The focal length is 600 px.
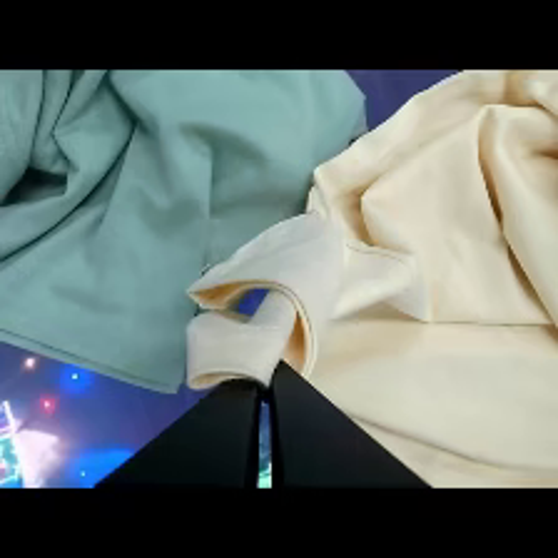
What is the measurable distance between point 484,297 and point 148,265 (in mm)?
211

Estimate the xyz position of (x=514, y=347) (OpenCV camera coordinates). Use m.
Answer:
(0.164, 0.038, 0.385)

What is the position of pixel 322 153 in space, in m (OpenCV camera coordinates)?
(0.040, -0.085, 0.377)

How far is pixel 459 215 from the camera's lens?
0.373m

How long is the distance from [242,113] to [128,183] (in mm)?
82

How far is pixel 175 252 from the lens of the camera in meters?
0.365

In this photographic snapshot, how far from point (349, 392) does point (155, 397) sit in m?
0.129

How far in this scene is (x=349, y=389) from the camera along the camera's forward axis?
1.228 feet

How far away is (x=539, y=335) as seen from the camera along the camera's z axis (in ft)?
1.266

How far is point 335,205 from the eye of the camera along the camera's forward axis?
0.369 m

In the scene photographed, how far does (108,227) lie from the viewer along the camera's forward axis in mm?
368

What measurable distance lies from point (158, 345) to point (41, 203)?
11.2cm

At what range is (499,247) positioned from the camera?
376 mm

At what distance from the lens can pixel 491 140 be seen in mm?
362

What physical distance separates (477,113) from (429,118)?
2.8cm

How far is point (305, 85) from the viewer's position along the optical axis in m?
0.379

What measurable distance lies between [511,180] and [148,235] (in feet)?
0.732

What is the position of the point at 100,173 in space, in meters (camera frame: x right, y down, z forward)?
(-0.097, -0.071, 0.367)
